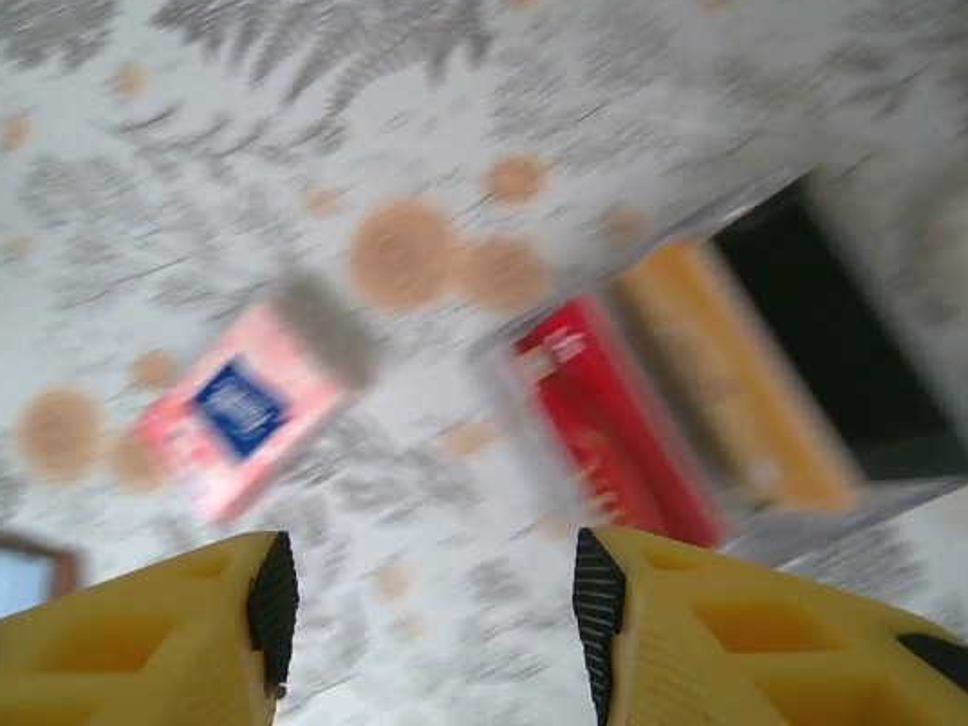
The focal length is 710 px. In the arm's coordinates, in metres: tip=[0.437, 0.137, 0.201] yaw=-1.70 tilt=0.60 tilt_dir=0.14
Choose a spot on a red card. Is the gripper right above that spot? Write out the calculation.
Red card: at (613, 419)
Where the gripper would land: (518, 446)
Offset right in the image ≈ 0.034 m
Offset up in the image ≈ 0.011 m
Image right, in the arm's axes = (cos(yaw), sin(yaw)) = (cos(-1.70), sin(-1.70)) = (-0.129, -0.992)
Image up, in the arm's axes = (-sin(yaw), cos(yaw)) = (0.992, -0.129)
Move = offset right * image right + offset up * image up = 0.034 * (-0.129, -0.992) + 0.011 * (0.992, -0.129) = (0.007, -0.035) m
New position = tip + move = (0.437, 0.137) + (0.007, -0.035) = (0.444, 0.102) m
Distance to move = sqrt(0.007^2 + (-0.035)^2) = 0.036 m
Lined up (within 0.02 m)? 0.036 >= 0.02, so no
